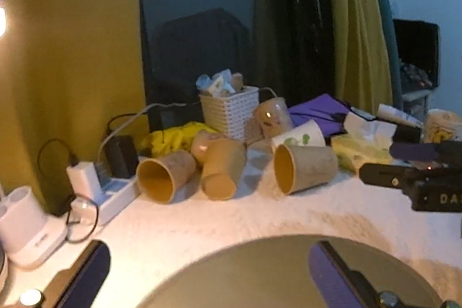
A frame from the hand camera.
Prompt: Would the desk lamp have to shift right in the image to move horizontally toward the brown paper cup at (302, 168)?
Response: Yes

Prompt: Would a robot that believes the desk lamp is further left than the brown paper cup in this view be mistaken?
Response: No

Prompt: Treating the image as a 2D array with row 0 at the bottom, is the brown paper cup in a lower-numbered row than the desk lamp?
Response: No

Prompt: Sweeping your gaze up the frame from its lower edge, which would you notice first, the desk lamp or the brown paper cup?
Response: The desk lamp

